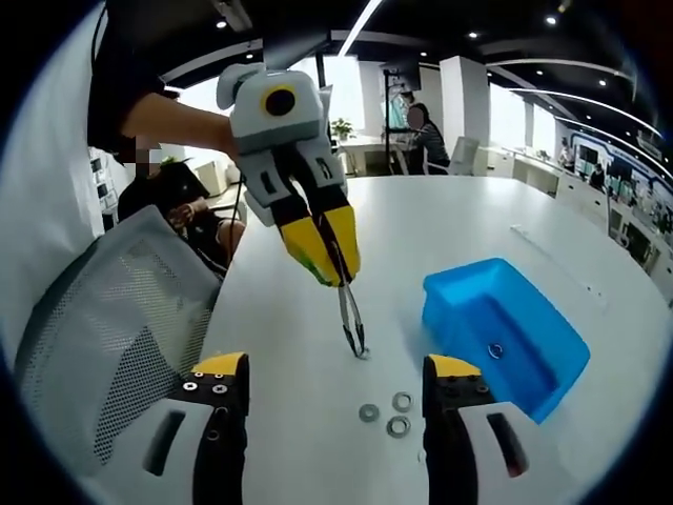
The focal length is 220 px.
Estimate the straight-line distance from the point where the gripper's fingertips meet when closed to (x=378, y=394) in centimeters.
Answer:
6.7

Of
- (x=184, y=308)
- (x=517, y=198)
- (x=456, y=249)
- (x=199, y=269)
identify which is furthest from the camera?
(x=517, y=198)

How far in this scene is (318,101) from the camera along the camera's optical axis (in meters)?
0.144

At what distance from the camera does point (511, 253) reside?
1.007ft

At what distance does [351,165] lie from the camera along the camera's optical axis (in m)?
3.173

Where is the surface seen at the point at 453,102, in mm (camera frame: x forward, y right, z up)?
(2813, 2028, 2728)

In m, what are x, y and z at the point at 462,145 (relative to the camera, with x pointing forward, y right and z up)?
(1.662, 1.162, 1.051)

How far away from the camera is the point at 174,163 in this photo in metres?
0.884

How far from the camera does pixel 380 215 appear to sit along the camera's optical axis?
45.3 cm

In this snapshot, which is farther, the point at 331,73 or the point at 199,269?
the point at 331,73

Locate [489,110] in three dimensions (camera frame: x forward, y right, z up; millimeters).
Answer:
(2679, 2757, 2676)

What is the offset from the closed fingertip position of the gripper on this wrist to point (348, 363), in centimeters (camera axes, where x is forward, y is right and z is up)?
(6.0, 0.5, -3.4)

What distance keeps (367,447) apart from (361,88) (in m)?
4.407

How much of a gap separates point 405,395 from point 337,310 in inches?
4.71

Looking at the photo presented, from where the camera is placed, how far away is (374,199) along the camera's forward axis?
540 mm

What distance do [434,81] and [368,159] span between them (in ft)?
8.525

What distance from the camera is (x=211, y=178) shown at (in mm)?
3251

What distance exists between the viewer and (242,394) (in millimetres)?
105

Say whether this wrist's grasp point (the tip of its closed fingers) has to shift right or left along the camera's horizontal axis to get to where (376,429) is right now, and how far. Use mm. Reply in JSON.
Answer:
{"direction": "right", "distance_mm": 25}

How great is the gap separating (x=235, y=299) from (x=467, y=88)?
432.3 centimetres

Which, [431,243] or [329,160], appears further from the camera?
[431,243]

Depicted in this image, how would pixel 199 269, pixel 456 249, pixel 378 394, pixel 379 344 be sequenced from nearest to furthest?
pixel 378 394, pixel 379 344, pixel 199 269, pixel 456 249

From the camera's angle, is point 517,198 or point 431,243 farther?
point 517,198

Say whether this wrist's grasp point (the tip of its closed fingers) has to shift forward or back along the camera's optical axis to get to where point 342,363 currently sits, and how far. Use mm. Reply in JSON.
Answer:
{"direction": "forward", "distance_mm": 61}

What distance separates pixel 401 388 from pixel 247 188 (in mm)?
200

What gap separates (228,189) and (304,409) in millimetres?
4430

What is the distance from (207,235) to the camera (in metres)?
0.854
